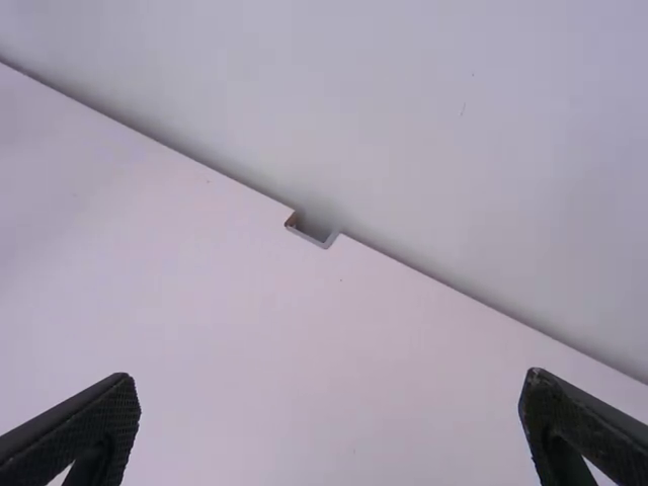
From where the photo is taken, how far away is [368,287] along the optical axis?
45.1 cm

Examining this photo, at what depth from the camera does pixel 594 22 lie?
0.241 m

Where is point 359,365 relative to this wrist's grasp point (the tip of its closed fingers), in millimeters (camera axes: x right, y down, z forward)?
(34, 83, 303)

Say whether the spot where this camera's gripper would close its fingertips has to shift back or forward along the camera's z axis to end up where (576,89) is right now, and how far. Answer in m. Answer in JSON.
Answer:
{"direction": "forward", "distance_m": 0.176}

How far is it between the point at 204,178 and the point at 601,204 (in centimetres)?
44.4

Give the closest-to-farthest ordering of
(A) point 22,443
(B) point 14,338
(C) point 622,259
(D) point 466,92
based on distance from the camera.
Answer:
1. (A) point 22,443
2. (D) point 466,92
3. (C) point 622,259
4. (B) point 14,338

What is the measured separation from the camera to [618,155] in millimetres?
286

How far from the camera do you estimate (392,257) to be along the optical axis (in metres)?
0.502

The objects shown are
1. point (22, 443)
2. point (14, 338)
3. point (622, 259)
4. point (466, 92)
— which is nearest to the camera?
point (22, 443)

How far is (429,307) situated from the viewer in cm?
44.1

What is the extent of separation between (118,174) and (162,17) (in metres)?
0.205

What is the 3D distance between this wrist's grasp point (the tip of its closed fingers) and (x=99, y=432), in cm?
4.9

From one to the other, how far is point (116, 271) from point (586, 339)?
0.520 meters

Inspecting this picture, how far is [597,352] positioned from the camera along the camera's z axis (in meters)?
0.430

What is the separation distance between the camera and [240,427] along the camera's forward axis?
357 mm

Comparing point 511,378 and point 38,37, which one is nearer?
point 511,378

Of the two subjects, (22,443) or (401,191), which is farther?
(401,191)

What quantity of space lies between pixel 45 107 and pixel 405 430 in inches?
26.21

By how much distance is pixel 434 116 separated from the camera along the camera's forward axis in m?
0.343

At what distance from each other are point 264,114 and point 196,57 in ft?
0.325

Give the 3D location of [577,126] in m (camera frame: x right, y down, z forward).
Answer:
(0.184, -0.089, 0.287)

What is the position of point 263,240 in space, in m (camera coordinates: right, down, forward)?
(-0.074, -0.009, 0.479)

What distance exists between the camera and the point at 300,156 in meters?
0.467

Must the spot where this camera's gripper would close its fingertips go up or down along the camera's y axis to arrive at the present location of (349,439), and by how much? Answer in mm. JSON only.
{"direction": "down", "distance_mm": 139}

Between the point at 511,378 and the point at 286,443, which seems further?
the point at 511,378

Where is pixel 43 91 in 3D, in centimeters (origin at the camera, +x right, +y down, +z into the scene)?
(-44.2, -24.4, 61.5)

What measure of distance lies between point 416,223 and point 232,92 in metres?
0.257
